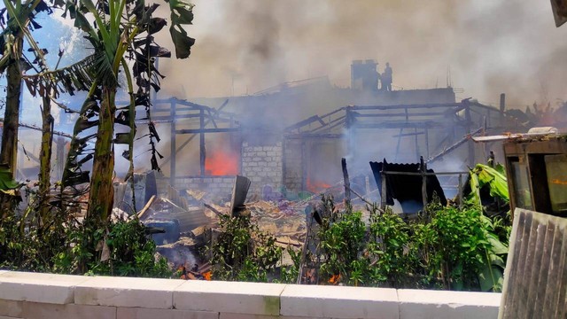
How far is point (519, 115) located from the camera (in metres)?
16.3

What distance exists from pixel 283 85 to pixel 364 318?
76.4 feet

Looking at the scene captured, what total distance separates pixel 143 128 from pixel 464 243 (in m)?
21.0

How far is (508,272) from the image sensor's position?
201cm

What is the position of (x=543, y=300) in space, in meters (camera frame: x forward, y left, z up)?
(1.71, -1.26, -0.69)

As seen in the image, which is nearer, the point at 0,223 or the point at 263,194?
the point at 0,223

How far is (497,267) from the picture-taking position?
9.87 feet

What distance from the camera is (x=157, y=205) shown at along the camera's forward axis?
429 inches

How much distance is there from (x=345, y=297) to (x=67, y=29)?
28.3 meters

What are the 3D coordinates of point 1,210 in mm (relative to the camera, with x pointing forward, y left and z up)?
(4562, 3660, -661)

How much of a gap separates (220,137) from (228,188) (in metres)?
8.19

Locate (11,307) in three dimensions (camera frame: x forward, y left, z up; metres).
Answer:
(2.69, 2.09, -1.14)

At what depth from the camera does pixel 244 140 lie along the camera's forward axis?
1645 centimetres

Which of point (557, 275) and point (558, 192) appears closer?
point (557, 275)

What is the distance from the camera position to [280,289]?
2377mm

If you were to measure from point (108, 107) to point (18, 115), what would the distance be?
195 centimetres

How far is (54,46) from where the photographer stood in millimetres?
23953

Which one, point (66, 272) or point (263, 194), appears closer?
point (66, 272)

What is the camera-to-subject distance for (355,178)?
13508 millimetres

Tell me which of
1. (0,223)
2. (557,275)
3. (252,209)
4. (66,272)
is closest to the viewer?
(557,275)

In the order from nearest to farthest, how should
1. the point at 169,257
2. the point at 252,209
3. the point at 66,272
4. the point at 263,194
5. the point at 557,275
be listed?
the point at 557,275
the point at 66,272
the point at 169,257
the point at 252,209
the point at 263,194

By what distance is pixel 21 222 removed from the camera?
4.26 m

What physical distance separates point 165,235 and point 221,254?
529 centimetres
